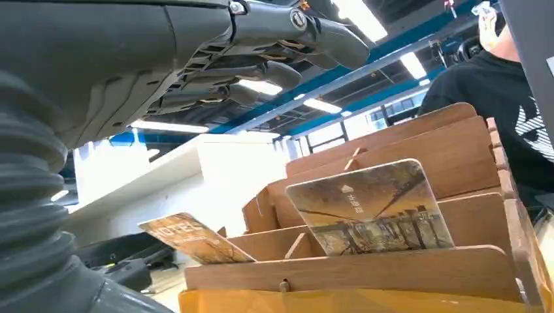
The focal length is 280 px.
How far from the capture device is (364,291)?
110 millimetres

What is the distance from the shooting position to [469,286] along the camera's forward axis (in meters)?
0.089

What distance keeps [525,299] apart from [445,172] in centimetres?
12.6

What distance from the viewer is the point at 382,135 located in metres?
0.229

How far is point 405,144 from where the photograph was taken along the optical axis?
0.676 ft

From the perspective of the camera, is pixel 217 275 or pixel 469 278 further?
pixel 217 275

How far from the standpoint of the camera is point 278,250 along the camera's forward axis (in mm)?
173

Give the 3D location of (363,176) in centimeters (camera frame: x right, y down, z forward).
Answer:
(2.6, 0.5, 9.1)

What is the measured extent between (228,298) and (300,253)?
5.0 cm

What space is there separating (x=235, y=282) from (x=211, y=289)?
0.075 feet

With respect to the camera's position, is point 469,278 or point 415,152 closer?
point 469,278

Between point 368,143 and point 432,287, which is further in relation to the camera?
point 368,143

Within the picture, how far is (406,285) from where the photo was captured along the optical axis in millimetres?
101

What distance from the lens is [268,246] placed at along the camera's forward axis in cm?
17.6

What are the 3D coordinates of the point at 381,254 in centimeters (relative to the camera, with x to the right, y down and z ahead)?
(3.7, 3.5, 10.6)

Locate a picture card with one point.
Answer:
[370,208]

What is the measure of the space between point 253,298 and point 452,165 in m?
0.155

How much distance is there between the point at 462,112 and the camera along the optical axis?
0.194 metres
